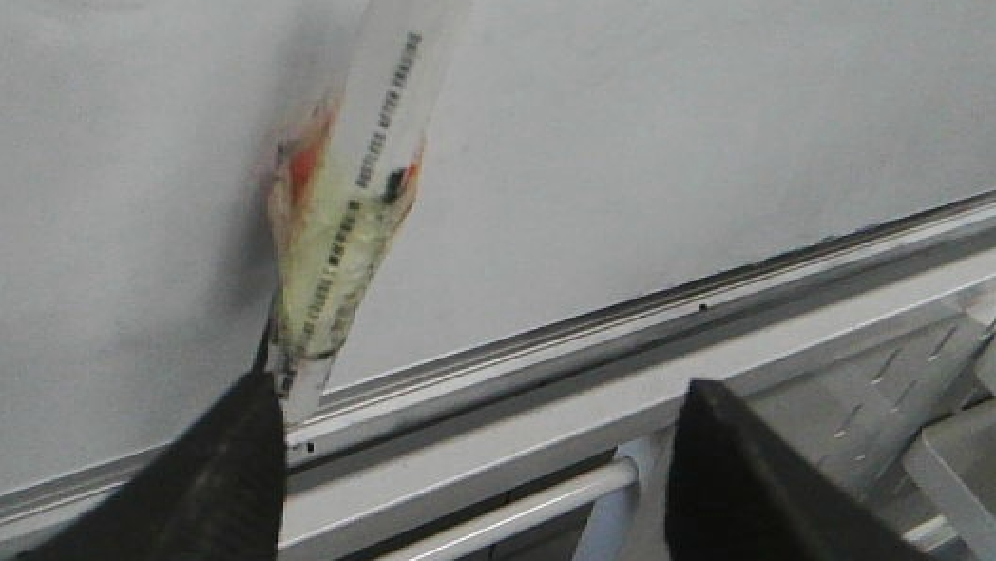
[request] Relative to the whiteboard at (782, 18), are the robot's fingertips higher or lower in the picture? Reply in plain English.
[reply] In the picture, the robot's fingertips appear lower than the whiteboard at (782, 18).
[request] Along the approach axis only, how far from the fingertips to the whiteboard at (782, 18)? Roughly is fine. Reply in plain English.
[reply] To be level with the whiteboard at (782, 18), the gripper must still advance 12 centimetres.
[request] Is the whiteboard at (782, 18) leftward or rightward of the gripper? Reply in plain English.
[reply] Measured against the claw, the whiteboard at (782, 18) lies right.
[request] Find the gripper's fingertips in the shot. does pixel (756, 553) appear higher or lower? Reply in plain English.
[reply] Pixel (756, 553) is lower in the shot.
